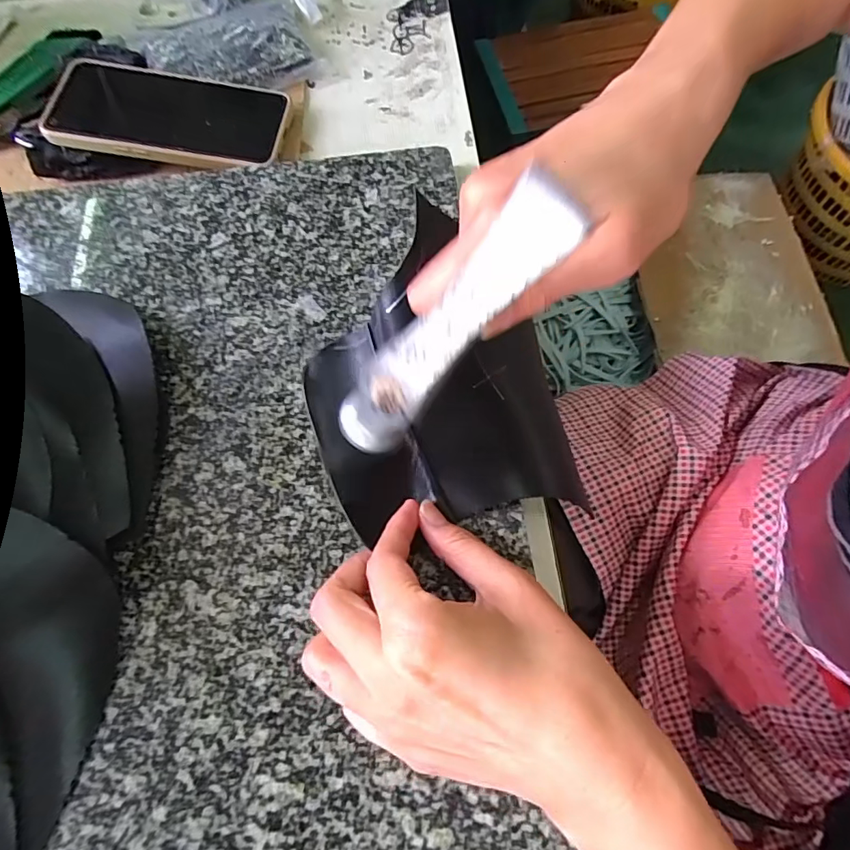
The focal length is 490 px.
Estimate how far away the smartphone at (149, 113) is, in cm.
35.3
